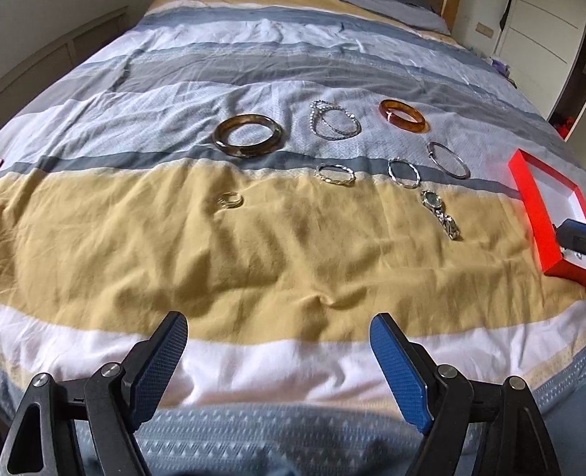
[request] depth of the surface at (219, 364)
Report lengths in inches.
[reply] approx. 6.3 in
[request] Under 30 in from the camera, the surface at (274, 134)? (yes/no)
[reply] yes
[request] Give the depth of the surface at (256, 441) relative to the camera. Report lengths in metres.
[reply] approx. 0.114 m
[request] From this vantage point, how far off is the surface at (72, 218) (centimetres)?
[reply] approx. 20.7 cm
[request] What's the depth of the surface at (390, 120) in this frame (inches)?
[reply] approx. 13.4 in
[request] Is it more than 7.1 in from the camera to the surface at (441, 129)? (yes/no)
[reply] yes
